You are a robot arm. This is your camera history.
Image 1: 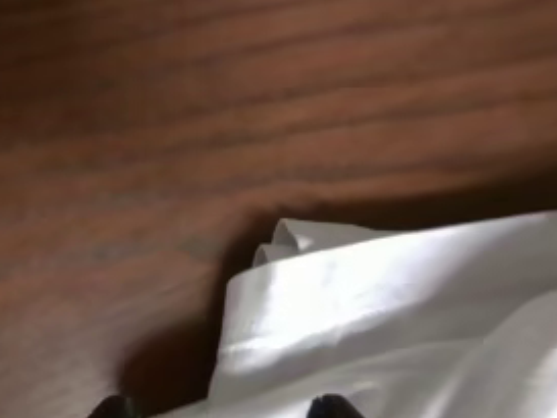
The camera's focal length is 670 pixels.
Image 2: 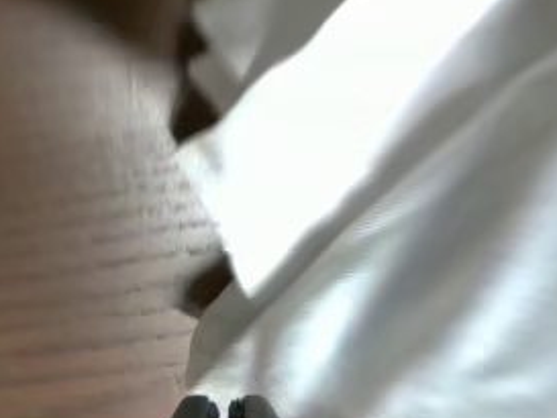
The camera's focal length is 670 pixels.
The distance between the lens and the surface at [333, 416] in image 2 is 16.1 centimetres.
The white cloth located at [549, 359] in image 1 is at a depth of 18.3 centimetres.
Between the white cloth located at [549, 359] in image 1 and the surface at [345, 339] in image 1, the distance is 5.8 centimetres.
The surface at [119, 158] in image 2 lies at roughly 12.6 centimetres from the camera.
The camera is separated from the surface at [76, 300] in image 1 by 18.9 centimetres.
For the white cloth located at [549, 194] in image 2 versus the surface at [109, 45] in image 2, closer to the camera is the surface at [109, 45] in image 2.
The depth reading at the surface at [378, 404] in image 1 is 19.1 centimetres.
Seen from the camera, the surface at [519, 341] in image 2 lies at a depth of 15.1 centimetres.
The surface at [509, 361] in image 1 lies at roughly 18.8 centimetres from the camera.
